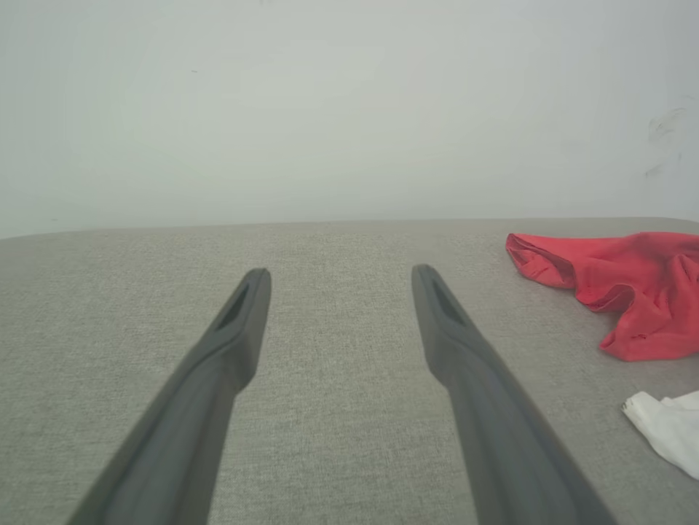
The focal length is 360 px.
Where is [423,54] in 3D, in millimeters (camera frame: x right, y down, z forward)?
(111, -314, 520)

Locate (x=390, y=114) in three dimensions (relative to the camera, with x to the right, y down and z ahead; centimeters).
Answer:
(6.5, -23.7, 56.1)

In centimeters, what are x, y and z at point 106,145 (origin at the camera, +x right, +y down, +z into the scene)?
(-37.2, -17.9, 53.6)

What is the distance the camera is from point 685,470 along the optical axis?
0.20m

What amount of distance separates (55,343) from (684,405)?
0.45 m

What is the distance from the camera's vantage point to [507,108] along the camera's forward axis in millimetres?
578

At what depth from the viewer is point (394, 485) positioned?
0.19 metres

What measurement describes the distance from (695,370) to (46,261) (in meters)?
0.59

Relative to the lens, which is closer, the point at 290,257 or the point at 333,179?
the point at 290,257

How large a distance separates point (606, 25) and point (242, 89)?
0.58 meters

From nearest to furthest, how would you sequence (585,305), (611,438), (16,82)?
(611,438), (585,305), (16,82)

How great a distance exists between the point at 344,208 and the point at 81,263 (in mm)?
396

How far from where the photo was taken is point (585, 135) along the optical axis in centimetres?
62.0

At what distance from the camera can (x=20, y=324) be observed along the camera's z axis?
28.0 cm

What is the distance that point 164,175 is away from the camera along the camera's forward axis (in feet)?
1.87

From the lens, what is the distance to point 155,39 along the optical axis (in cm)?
47.0

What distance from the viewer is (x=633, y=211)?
0.72 meters

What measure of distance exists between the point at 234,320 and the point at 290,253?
0.977 feet

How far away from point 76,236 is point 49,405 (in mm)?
269

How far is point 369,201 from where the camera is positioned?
638 millimetres

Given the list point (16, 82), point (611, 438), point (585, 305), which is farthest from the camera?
point (16, 82)

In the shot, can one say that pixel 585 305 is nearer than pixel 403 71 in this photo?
Yes

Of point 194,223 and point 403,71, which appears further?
point 194,223
